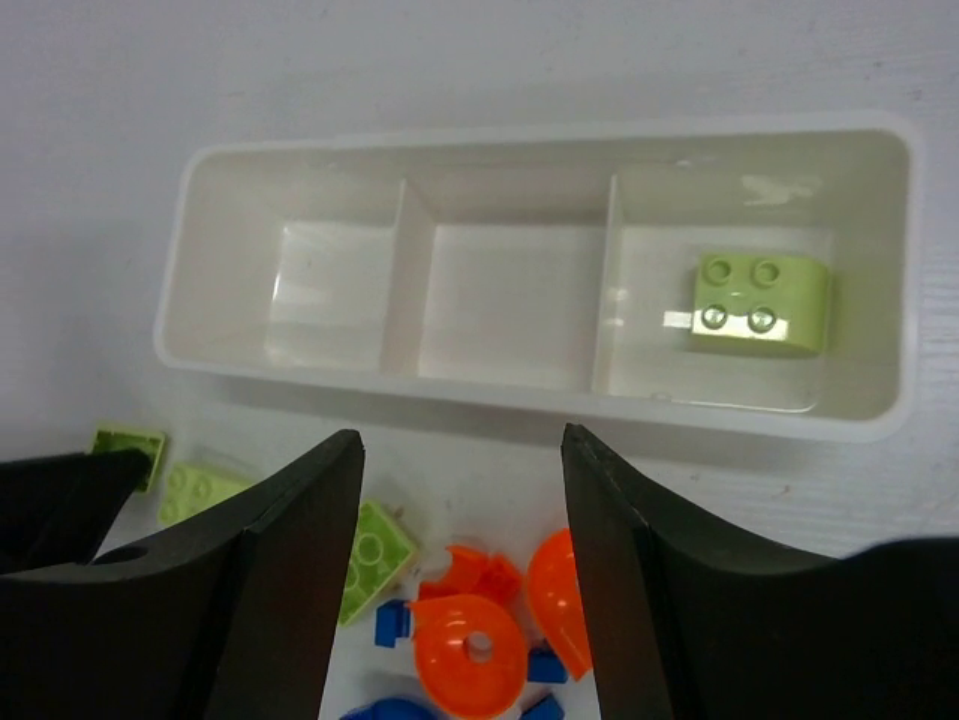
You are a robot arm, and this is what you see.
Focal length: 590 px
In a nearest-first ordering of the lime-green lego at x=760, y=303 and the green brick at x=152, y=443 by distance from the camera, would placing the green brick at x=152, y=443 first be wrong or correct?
wrong

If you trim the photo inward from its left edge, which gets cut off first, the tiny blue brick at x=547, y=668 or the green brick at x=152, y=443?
the green brick

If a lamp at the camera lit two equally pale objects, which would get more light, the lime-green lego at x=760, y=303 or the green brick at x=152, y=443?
the lime-green lego

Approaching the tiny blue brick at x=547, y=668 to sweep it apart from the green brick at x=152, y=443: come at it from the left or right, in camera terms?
left

